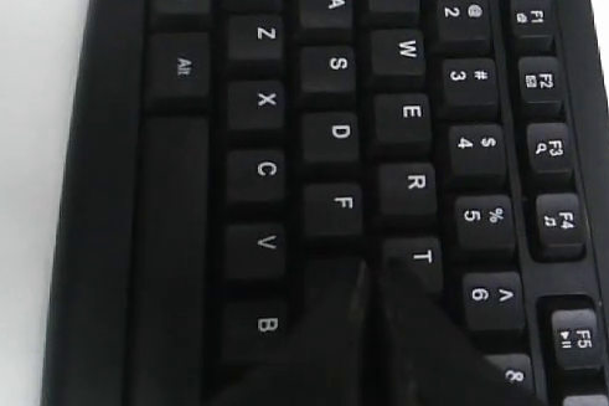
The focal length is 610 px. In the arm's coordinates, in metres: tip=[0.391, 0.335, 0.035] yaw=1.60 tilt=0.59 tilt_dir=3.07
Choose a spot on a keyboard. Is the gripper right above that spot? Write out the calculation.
Keyboard: at (331, 77)
Where the gripper would land: (362, 330)
Error right in the image ~ -0.009 m
Error up in the image ~ 0.064 m
Image right, in the arm's axes = (cos(yaw), sin(yaw)) = (cos(1.60), sin(1.60)) = (-0.029, 1.000)
Image up, in the arm's axes = (-sin(yaw), cos(yaw)) = (-1.000, -0.029)
Move = error right * image right + error up * image up = -0.009 * (-0.029, 1.000) + 0.064 * (-1.000, -0.029) = (-0.064, -0.011) m
Goal = tip + move = (0.391, 0.335) + (-0.064, -0.011) = (0.327, 0.324) m
Distance to move = sqrt((-0.064)**2 + (-0.011)**2) = 0.065 m
Lined up (within 0.02 m)? 0.065 >= 0.02, so no
